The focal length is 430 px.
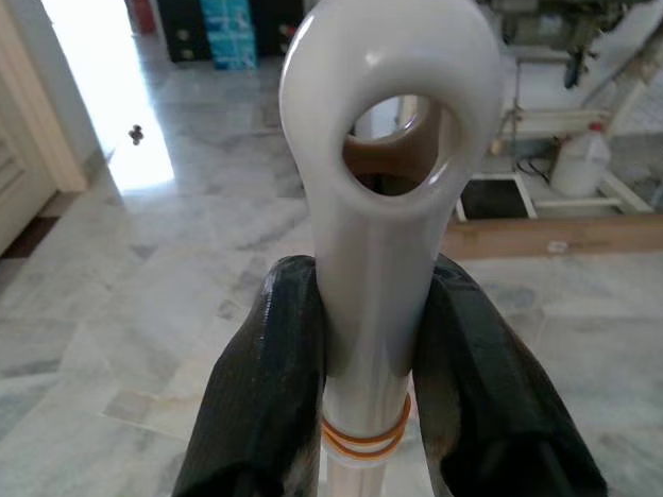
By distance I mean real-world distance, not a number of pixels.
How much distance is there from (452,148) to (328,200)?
19 millimetres

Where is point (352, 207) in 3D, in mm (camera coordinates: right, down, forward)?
(3, -6, 63)

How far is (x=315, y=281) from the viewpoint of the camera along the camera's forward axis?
0.263 ft

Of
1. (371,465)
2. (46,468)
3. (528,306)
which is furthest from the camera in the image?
(528,306)

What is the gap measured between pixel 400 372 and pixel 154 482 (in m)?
0.894

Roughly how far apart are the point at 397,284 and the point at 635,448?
1.032 m

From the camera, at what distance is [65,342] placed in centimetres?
104.2

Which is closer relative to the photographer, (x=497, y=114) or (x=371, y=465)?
(x=497, y=114)

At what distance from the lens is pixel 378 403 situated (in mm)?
95

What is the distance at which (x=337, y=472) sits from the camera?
12.1 cm

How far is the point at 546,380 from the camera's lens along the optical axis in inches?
2.49

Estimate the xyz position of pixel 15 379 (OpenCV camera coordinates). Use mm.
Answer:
(-706, 293, 967)

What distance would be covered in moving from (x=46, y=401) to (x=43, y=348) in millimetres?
158

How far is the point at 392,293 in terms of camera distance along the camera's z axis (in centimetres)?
7.2

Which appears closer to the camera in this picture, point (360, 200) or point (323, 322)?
point (360, 200)

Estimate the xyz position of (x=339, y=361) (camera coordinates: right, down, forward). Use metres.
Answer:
(0.002, 0.023, 0.087)

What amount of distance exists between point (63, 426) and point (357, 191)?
3.472 ft

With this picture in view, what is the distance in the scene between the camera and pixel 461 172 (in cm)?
6.3

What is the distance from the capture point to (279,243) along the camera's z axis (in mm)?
1320

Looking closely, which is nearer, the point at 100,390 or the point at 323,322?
the point at 323,322

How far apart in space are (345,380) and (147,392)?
0.978 meters

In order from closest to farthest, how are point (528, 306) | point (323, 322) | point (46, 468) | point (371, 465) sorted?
point (323, 322) < point (371, 465) < point (46, 468) < point (528, 306)

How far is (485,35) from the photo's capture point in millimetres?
60
